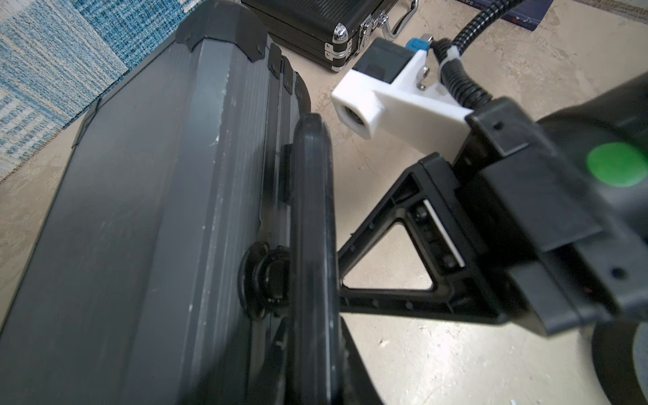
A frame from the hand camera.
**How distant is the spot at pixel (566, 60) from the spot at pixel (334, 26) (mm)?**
approx 356 mm

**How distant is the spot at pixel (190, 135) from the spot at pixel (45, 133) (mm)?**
approx 400 mm

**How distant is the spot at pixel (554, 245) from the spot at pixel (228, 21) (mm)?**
approx 156 mm

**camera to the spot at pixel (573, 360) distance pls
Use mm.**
Close to 216 mm.

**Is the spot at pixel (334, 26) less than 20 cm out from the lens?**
No

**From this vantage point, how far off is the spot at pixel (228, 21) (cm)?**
I'd say 11.5 cm.

